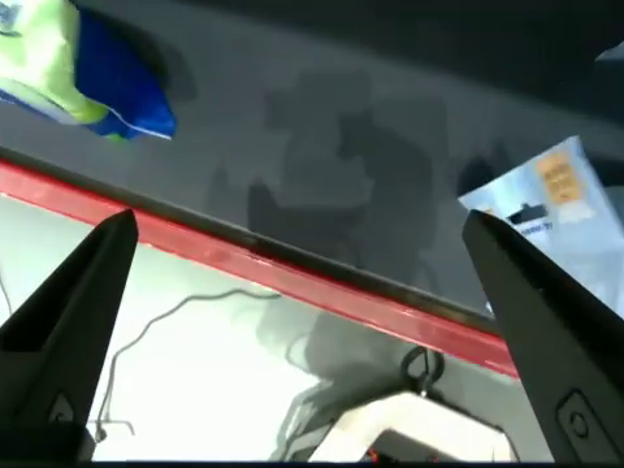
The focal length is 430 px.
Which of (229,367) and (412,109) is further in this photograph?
(229,367)

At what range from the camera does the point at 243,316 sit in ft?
3.522

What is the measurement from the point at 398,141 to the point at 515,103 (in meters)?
0.074

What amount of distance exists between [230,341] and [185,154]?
0.899 metres

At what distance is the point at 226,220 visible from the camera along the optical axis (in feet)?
0.823

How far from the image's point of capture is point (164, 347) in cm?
108.5

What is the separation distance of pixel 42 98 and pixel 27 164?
9.8 cm

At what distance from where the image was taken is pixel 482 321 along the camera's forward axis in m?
0.256

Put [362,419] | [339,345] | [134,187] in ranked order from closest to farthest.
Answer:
1. [134,187]
2. [362,419]
3. [339,345]

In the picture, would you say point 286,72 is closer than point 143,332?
Yes

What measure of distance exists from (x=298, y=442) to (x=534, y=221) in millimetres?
927

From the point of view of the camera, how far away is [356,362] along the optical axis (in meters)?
1.075

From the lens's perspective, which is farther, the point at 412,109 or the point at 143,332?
the point at 143,332

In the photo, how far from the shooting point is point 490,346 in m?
0.258

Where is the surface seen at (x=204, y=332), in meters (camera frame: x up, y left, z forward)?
(-0.257, 0.281, 1.081)

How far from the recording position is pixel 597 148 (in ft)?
0.882

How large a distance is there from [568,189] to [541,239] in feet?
0.101

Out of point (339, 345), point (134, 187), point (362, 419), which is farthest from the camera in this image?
point (339, 345)

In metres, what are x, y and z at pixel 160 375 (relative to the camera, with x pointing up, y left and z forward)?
(-0.377, 0.404, 1.089)

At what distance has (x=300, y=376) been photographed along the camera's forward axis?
1.082m

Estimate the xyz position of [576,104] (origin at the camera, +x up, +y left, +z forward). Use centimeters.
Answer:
(7.7, -15.7, 27.1)

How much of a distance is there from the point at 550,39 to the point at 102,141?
0.925ft

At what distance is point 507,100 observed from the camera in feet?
0.884
